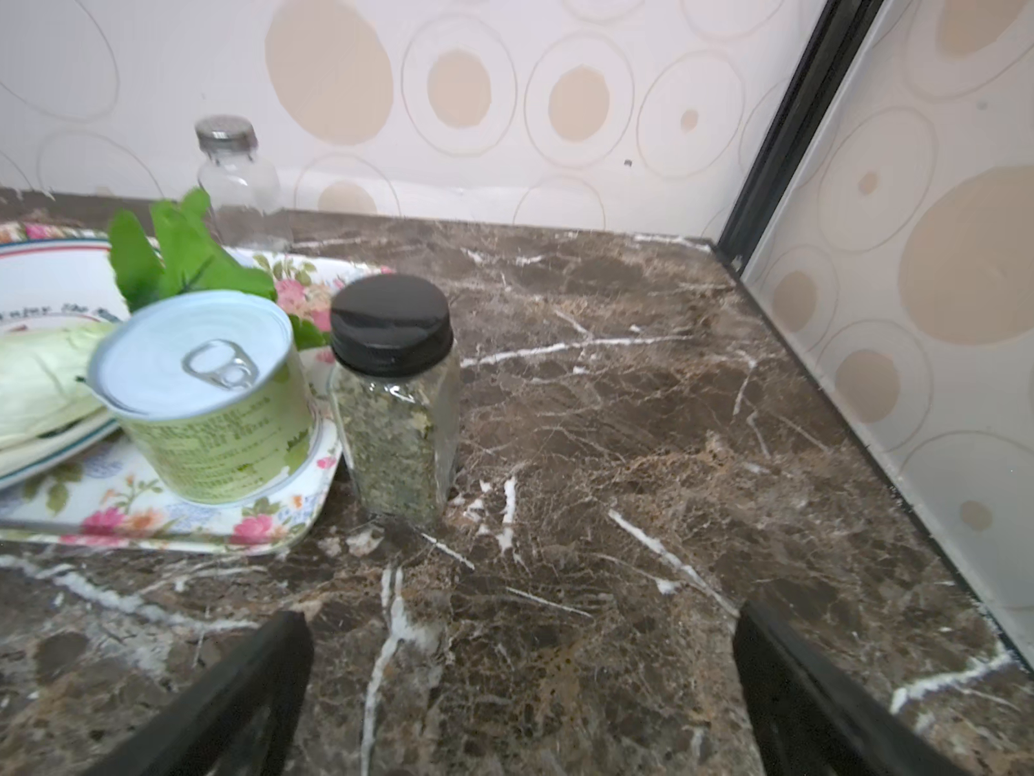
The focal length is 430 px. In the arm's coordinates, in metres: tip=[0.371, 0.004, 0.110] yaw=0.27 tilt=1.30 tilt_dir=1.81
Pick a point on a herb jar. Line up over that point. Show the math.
Herb jar: at (398, 365)
Going straight down, the gripper lands at: (492, 738)
Error right in the picture: about -0.043 m
Error up in the picture: about 0.075 m
Picture right, in the arm's axes = (cos(yaw), sin(yaw)) = (cos(0.27), sin(0.27)) = (0.964, 0.267)
Picture up, in the arm's axes = (-sin(yaw), cos(yaw)) = (-0.267, 0.964)
Move = error right * picture right + error up * picture up = -0.043 * (0.964, 0.267) + 0.075 * (-0.267, 0.964) = (-0.061, 0.061) m
New position = tip + move = (0.371, 0.004) + (-0.061, 0.061) = (0.310, 0.065) m
Distance to move = sqrt((-0.061)^2 + 0.061^2) = 0.086 m
Lined up already (within 0.02 m)? 0.086 >= 0.02, so no
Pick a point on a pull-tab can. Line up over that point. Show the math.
Pull-tab can: at (195, 376)
Going straight down, the gripper lands at: (492, 738)
Error right in the picture: about -0.131 m
Error up in the picture: about 0.094 m
Picture right, in the arm's axes = (cos(yaw), sin(yaw)) = (cos(0.27), sin(0.27)) = (0.964, 0.267)
Picture up, in the arm's axes = (-sin(yaw), cos(yaw)) = (-0.267, 0.964)
Move = error right * picture right + error up * picture up = -0.131 * (0.964, 0.267) + 0.094 * (-0.267, 0.964) = (-0.151, 0.056) m
New position = tip + move = (0.371, 0.004) + (-0.151, 0.056) = (0.220, 0.060) m
Distance to move = sqrt((-0.151)^2 + 0.056^2) = 0.161 m
Lined up already (within 0.02 m)? 0.161 >= 0.02, so no
